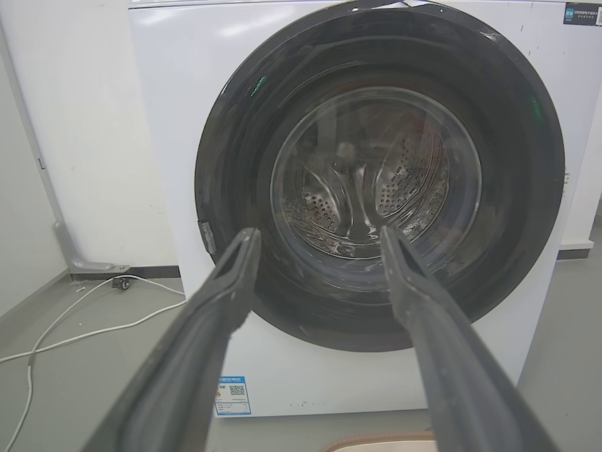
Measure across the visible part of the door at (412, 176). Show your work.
Physical size ≈ 47.8 cm
Endpoints: (195, 176), (563, 176)
Size in the image = 563 − 195 = 368 px
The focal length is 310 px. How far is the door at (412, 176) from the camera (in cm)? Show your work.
Depth = focal length × physical size / size in the image = 310 × 47.8 / 368 = 40.3 cm
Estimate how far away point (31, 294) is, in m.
0.950
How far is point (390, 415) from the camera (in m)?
0.626
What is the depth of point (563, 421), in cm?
60.7
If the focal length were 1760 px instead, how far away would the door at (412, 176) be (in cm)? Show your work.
Depth = focal length × physical size / size in the image = 1760 × 47.8 / 368 = 228.6 cm
